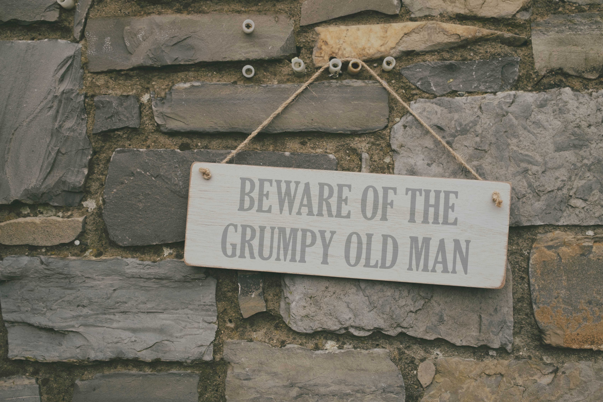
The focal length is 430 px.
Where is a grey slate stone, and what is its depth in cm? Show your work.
Position in the image: (167, 185)
Opposite edges: (104, 208), (332, 156)
Size in the image = √((332 − 104)² + (208 − 156)²) = 234 px
True size ≈ 22.6 cm
Depth = focal length × true size / size in the image = 430 × 22.6 / 234 = 41.5 cm
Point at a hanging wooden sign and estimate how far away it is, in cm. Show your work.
Position in the image: (348, 225)
Opposite edges: (187, 215), (505, 237)
Size in the image = √((505 − 187)² + (237 − 215)²) = 319 px
True size ≈ 29.1 cm
Depth = focal length × true size / size in the image = 430 × 29.1 / 319 = 39.2 cm
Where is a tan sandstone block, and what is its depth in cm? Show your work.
Position in the image: (399, 39)
Opposite edges: (314, 46), (524, 37)
Size in the image = √((524 − 314)² + (46 − 37)²) = 210 px
True size ≈ 20.2 cm
Depth = focal length × true size / size in the image = 430 × 20.2 / 210 = 41.4 cm
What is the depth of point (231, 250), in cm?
39.3
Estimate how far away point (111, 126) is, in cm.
41.9
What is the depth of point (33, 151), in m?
0.416
